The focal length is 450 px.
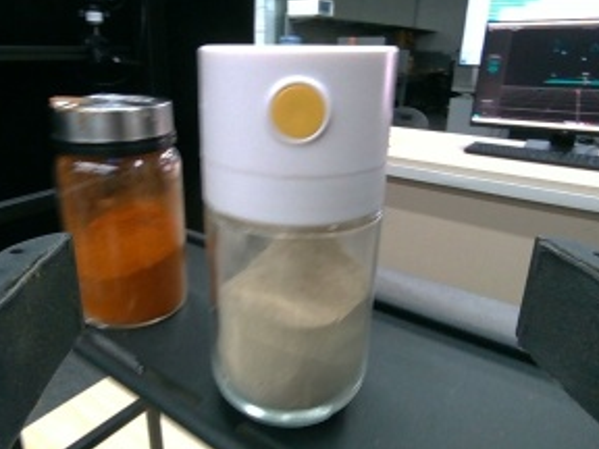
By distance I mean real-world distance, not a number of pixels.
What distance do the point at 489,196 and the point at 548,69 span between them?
1.979 ft

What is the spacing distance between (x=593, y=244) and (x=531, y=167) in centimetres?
29.8

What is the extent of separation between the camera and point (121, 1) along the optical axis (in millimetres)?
1046

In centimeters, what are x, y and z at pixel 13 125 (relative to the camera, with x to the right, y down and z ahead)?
(-64.4, -22.3, 95.2)

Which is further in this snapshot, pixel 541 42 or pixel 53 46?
pixel 541 42

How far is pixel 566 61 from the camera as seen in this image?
163.5 centimetres

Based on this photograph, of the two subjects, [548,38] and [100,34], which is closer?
[100,34]

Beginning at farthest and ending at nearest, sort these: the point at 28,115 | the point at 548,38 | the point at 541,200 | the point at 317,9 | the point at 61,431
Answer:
the point at 317,9, the point at 548,38, the point at 541,200, the point at 28,115, the point at 61,431

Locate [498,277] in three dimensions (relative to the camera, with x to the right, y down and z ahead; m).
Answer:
(0.613, 0.164, 1.477)

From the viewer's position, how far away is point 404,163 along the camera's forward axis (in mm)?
1543

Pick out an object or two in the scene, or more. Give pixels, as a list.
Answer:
- orange jar [121,217]
- white-capped jar [294,248]

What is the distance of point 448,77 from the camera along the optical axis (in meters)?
4.657

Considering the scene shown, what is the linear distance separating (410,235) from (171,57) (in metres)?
0.973

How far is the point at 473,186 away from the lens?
142.2 centimetres

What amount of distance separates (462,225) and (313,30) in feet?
14.828

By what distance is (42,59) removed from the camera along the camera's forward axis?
967 mm

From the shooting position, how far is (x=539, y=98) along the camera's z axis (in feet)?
5.589

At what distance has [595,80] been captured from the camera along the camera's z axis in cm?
160.4
